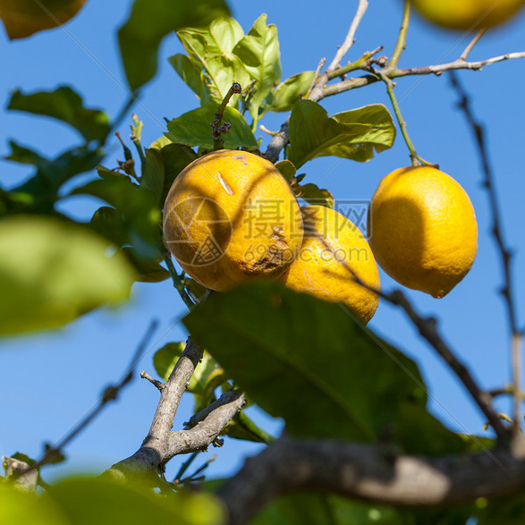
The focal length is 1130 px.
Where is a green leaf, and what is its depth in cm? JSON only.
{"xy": [317, 367], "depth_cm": 49.1}
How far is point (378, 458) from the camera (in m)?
0.418
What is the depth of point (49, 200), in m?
0.509
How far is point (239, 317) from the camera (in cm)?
49.1
